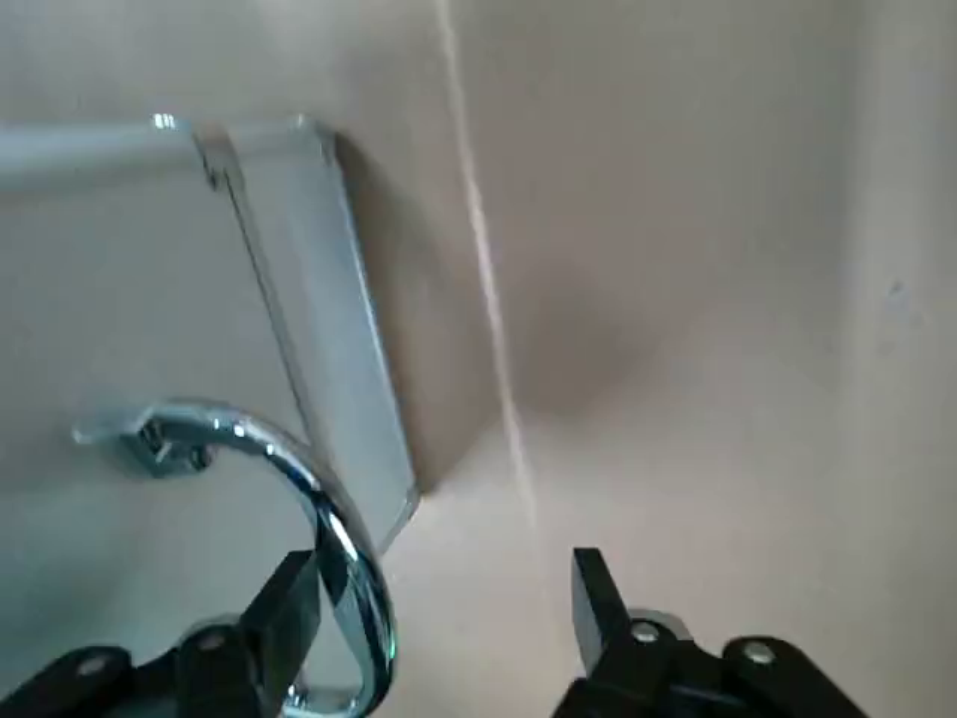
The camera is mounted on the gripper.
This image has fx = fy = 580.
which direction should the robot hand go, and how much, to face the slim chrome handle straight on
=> left by 7.3 cm / up by 3.6 cm
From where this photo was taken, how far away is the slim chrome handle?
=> about 15.6 cm
